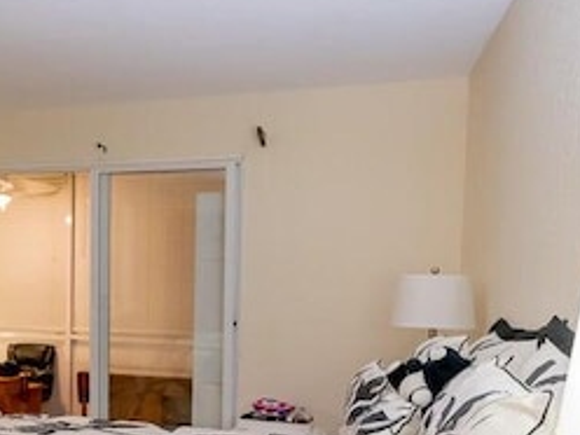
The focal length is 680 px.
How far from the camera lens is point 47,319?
5274 mm

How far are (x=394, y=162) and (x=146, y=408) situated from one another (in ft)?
7.13

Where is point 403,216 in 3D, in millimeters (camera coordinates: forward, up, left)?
(4076, -16, -598)

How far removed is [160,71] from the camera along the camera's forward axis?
3.69 m

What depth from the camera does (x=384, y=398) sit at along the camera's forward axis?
89.1 inches

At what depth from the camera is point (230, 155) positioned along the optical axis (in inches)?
165

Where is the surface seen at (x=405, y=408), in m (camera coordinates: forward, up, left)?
(2.07, -0.57, -0.33)

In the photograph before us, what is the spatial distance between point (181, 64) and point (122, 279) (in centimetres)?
150

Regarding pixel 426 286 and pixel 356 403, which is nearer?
pixel 356 403

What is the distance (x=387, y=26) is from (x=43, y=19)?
1499 millimetres

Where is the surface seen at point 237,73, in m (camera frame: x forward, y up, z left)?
(3.80, 0.76, 0.31)

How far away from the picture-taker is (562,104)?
90.3 inches

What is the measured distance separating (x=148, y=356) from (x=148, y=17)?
7.40 ft

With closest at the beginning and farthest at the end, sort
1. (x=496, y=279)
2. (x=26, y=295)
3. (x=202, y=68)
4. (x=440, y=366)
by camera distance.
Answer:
(x=440, y=366) < (x=496, y=279) < (x=202, y=68) < (x=26, y=295)

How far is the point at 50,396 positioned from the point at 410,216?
3.14m

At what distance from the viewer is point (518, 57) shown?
9.68 feet

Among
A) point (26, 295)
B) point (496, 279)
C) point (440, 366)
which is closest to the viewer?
point (440, 366)

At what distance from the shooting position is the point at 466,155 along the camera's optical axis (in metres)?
4.04

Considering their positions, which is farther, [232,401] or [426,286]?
[232,401]

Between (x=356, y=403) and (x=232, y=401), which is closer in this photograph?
(x=356, y=403)

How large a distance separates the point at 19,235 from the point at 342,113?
289 cm

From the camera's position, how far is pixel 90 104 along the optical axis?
14.0 feet

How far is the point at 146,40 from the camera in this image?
10.6ft
